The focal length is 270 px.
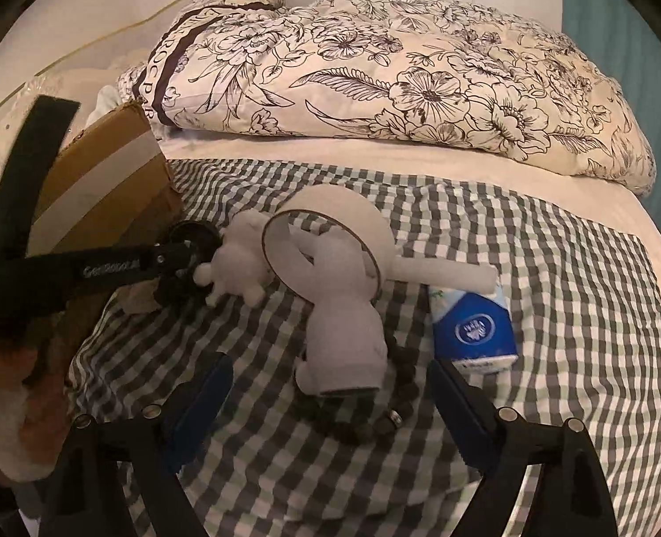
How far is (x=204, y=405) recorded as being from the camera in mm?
75

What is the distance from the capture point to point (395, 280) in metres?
0.186

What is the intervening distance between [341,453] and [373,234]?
122 millimetres

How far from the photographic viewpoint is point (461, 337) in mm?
144

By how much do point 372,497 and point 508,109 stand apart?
419mm

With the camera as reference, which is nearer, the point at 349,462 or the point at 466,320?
the point at 349,462

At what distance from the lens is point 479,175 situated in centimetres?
27.8

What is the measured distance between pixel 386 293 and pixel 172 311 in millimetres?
174

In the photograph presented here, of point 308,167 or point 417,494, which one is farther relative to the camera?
point 308,167

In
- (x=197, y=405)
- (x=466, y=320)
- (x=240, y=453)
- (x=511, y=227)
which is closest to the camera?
(x=197, y=405)

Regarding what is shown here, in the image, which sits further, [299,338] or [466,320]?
[299,338]

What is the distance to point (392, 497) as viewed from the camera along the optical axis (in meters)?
0.102

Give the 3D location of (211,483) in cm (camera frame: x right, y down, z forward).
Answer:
(-6.9, 12.2, 10.9)

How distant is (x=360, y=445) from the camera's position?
128mm

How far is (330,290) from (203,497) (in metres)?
0.150

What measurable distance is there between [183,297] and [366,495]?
18.7 centimetres

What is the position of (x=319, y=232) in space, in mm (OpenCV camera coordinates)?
(-10, -31, 235)

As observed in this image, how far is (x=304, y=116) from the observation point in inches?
13.34

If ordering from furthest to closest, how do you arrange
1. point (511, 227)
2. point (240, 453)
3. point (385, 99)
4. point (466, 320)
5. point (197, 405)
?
point (385, 99) → point (511, 227) → point (466, 320) → point (240, 453) → point (197, 405)

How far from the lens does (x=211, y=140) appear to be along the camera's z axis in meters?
0.451

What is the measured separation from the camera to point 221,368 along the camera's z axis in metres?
0.093

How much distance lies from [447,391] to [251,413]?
117mm

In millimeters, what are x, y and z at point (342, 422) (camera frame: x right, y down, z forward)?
(7, 88, 140)
